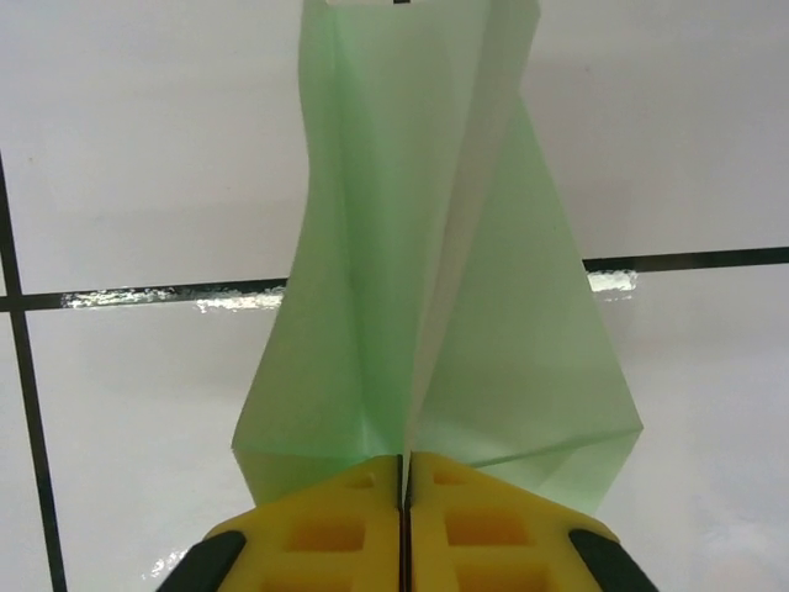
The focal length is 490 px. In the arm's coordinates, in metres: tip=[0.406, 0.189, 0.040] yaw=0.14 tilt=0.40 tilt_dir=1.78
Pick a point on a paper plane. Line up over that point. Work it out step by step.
Paper plane: pixel (419, 247)
Where the gripper would land: (407, 432)
Error right in the picture ≈ 0.003 m
Error up in the picture ≈ 0.045 m
Picture right, in the arm's axes = (cos(yaw), sin(yaw)) = (cos(0.14), sin(0.14)) = (0.990, 0.140)
Picture up, in the arm's axes = (-sin(yaw), cos(yaw)) = (-0.140, 0.990)
Move = error right * picture right + error up * picture up = 0.003 * (0.990, 0.140) + 0.045 * (-0.140, 0.990) = (-0.003, 0.045) m
New position = tip + move = (0.406, 0.189) + (-0.003, 0.045) = (0.403, 0.234) m
Length of the move = sqrt((-0.003)^2 + 0.045^2) = 0.045 m
Lined up before moving (within 0.02 m)? 0.045 >= 0.02, so no
